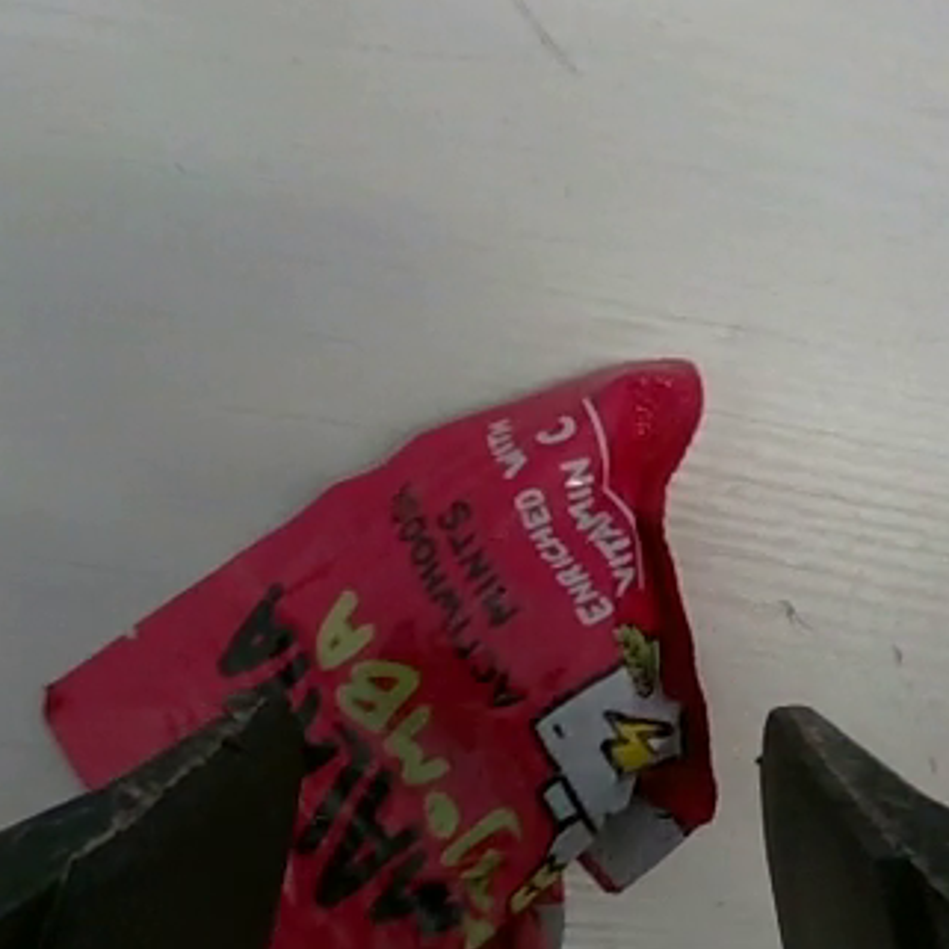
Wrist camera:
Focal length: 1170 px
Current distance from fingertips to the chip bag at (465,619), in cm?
1.7
